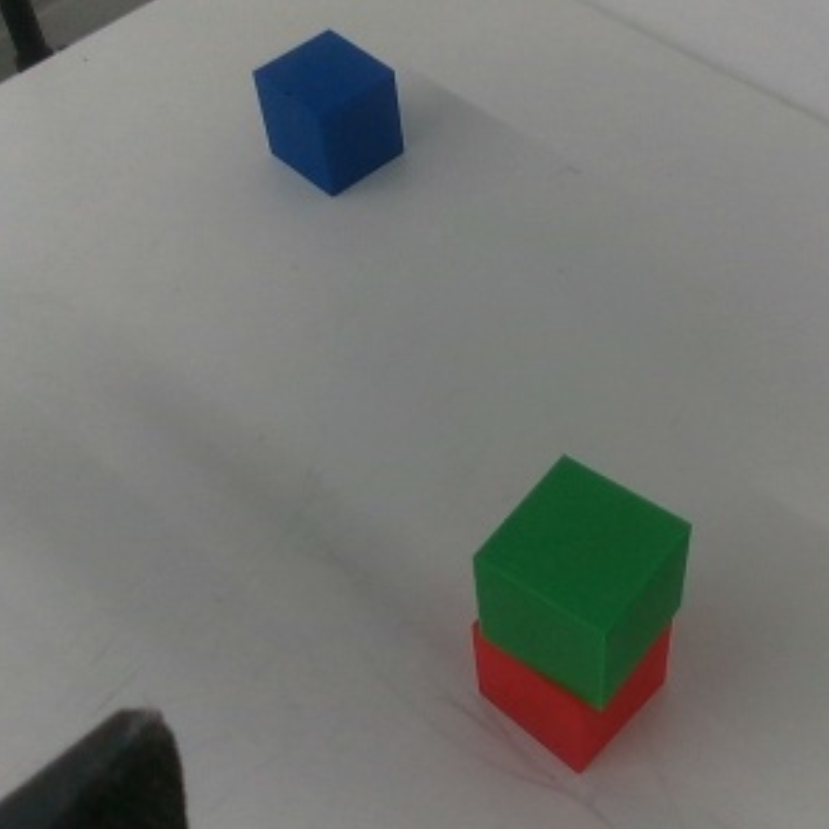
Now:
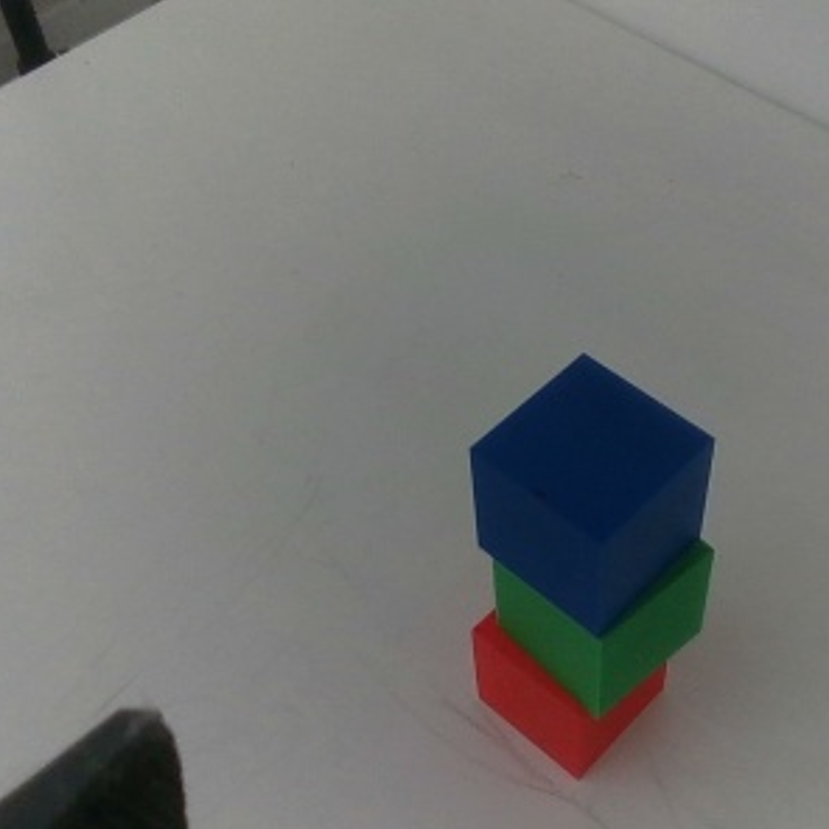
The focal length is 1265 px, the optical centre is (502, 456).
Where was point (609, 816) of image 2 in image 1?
[610, 810]
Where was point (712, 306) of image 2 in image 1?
[711, 301]
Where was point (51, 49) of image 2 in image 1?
[49, 45]
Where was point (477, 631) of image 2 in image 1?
[476, 627]
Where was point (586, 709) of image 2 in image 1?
[588, 704]
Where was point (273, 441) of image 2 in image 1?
[273, 438]
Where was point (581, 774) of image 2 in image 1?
[582, 768]
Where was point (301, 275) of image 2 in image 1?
[300, 272]
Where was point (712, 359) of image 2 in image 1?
[711, 354]
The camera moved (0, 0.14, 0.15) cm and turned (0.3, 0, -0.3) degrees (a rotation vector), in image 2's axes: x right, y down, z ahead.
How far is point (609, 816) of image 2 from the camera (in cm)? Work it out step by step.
Match in image 1: (610, 810)
Lens distortion: small
Corrected for the turn = (610, 810) rotated by (-0.3, 0, 0.3) degrees = (608, 818)
Disparity in y = 818 - 816 = 2 px, too small to triangulate
Depth by eye: about 44.8 cm
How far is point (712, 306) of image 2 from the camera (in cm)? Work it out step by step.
Match in image 1: (711, 301)
Lens distortion: small
Corrected for the turn = (711, 301) rotated by (-0.3, 0, 0.3) degrees = (712, 309)
Disparity in y = 309 - 306 = 3 px, too small to triangulate
Depth by eye: about 58.7 cm
